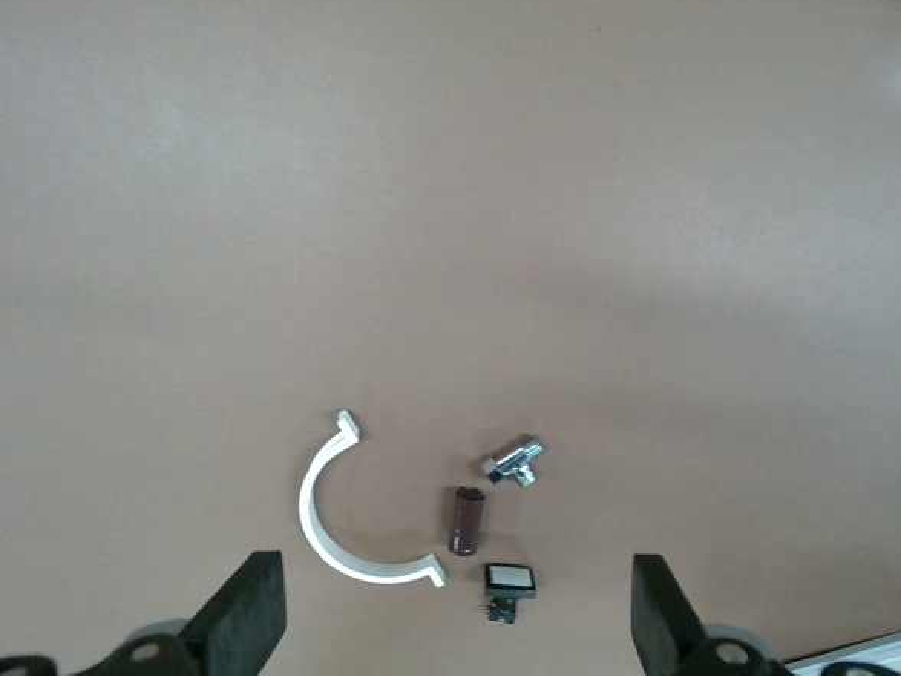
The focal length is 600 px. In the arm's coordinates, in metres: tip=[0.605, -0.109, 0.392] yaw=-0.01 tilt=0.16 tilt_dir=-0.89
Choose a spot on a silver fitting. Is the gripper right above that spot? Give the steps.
Silver fitting: at (512, 460)
Going straight down, the gripper lands at: (440, 343)
Offset right in the picture ≈ 0.063 m
Offset up in the picture ≈ -0.115 m
Picture right, in the arm's axes = (cos(yaw), sin(yaw)) = (cos(-0.01), sin(-0.01)) = (1.000, -0.010)
Picture up, in the arm's axes = (-sin(yaw), cos(yaw)) = (0.010, 1.000)
Move = offset right × picture right + offset up × picture up = 0.063 × (1.000, -0.010) + (-0.115) × (0.010, 1.000) = (0.062, -0.116) m
Goal = tip + move = (0.605, -0.109) + (0.062, -0.116) = (0.667, -0.225) m
Length of the move = √(0.062² + (-0.116)²) = 0.132 m
Lined up (within 0.02 m)? 0.132 ≥ 0.02, so no
